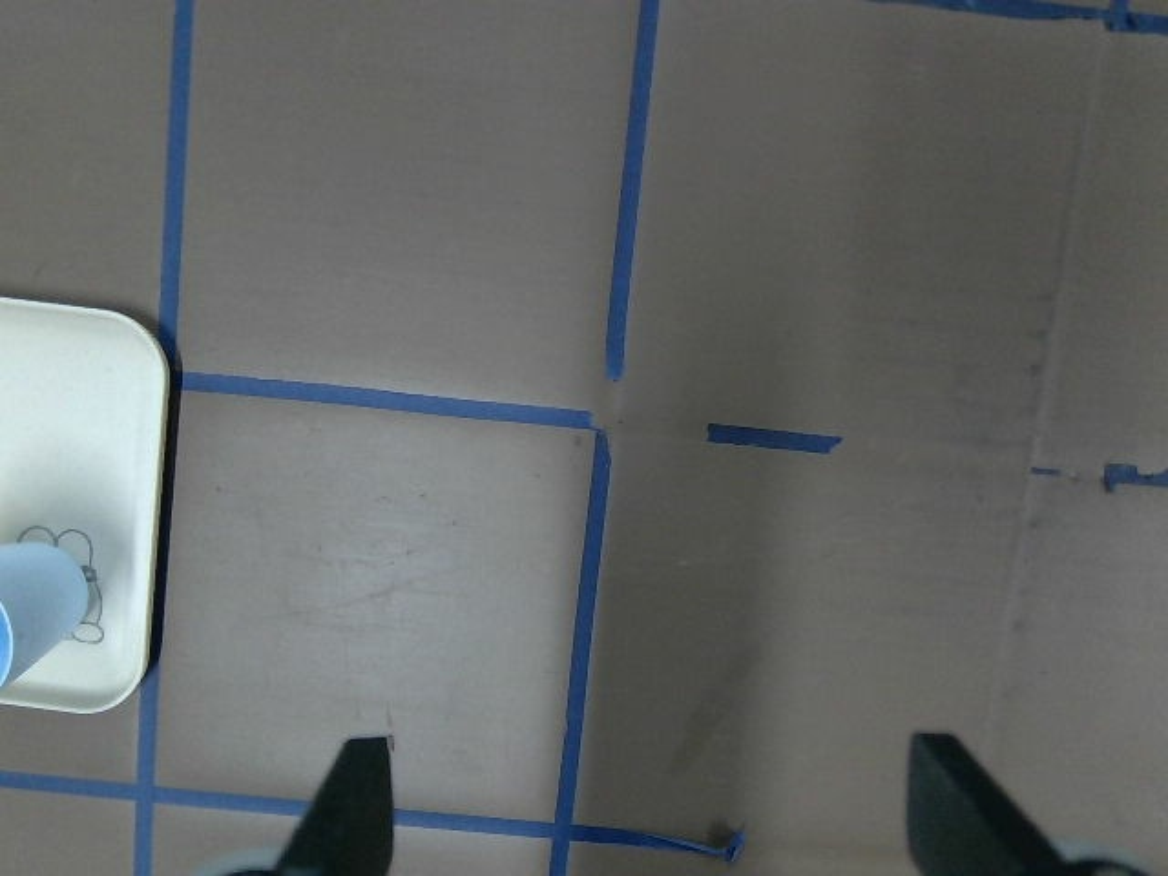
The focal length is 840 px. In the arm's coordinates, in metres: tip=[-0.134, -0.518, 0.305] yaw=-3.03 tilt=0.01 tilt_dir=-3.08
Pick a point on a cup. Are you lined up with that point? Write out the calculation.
Cup: pixel (42, 579)
Where the gripper would land: (607, 486)
Gap right in the image ≈ -0.289 m
Gap up in the image ≈ -0.038 m
Image right, in the arm's axes = (cos(yaw), sin(yaw)) = (cos(-3.03), sin(-3.03)) = (-0.994, -0.111)
Image up, in the arm's axes = (-sin(yaw), cos(yaw)) = (0.111, -0.994)
Move = gap right · image right + gap up · image up = -0.289 · (-0.994, -0.111) + (-0.038) · (0.111, -0.994) = (0.283, 0.070) m
New position = tip + move = (-0.134, -0.518) + (0.283, 0.070) = (0.149, -0.448) m
Distance to move = √(0.283² + 0.070²) = 0.292 m
Lined up (within 0.02 m)? 0.292 ≥ 0.02, so no
